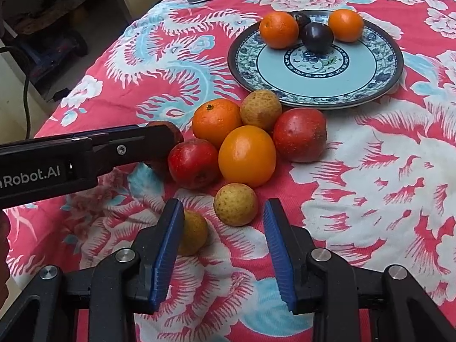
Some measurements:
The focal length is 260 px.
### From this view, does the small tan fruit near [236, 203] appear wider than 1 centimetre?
Yes

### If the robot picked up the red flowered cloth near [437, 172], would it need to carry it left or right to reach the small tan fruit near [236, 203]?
Left

